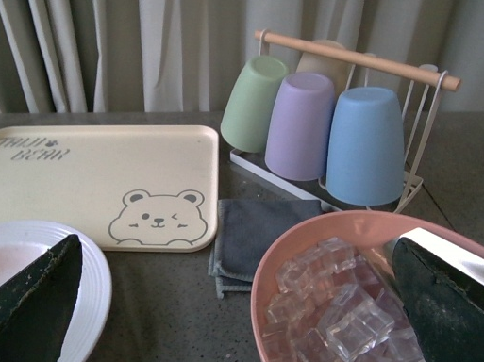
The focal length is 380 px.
Query: Am I, at my fingertips, closer than 21 centimetres to the cup rack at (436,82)? Yes or no?
Result: no
Query: Project the fingertip-to-grey cloth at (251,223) vector onto the approach axis: how long is it in cm?
Result: 25.7 centimetres
Query: Does the grey cloth lie left or right of the jaws?
Result: right
